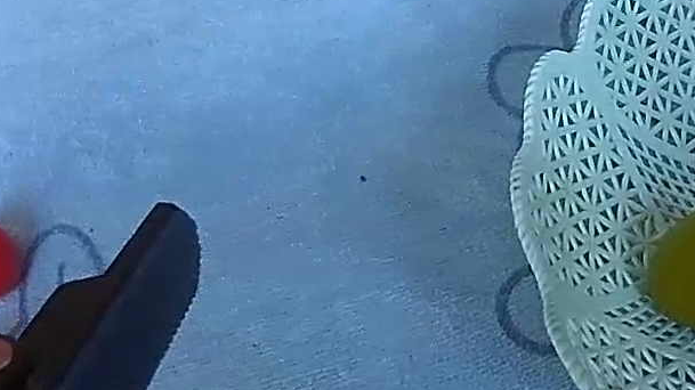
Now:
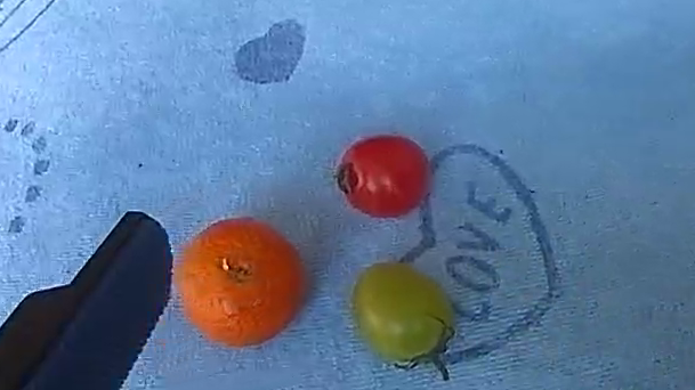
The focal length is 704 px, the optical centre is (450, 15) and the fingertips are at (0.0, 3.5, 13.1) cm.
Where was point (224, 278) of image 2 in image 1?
out of view
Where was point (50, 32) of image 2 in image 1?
out of view
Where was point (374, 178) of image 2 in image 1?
out of view
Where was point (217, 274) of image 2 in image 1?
out of view
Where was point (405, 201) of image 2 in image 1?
out of view
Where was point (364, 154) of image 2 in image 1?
out of view
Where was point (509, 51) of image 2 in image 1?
[121, 122]
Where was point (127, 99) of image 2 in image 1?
out of view
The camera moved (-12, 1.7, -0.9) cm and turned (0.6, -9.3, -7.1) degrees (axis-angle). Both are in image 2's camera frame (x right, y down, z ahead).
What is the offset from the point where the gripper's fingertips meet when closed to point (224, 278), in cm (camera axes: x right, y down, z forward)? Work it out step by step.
In image 1: out of view, so can't triangulate
Depth ≈ 18.2 cm
Right of the camera ≈ -6.4 cm
Down from the camera ≈ 7.4 cm
From the fingertips = (right, down, depth) − fingertips = (-6.4, 7.4, 18.2) − (0.0, 3.5, 13.1) = (-6.4, 3.9, 5.1) cm
Between the fingers? no
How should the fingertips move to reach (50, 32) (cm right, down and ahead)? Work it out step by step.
In image 1: out of view, so can't triangulate
Depth ≈ 30.3 cm
Right of the camera ≈ -19.5 cm
Down from the camera ≈ 0.8 cm
From the fingertips = (right, down, depth) − fingertips = (-19.5, 0.8, 30.3) − (0.0, 3.5, 13.1) = (-19.5, -2.7, 17.2) cm
Between the fingers? no
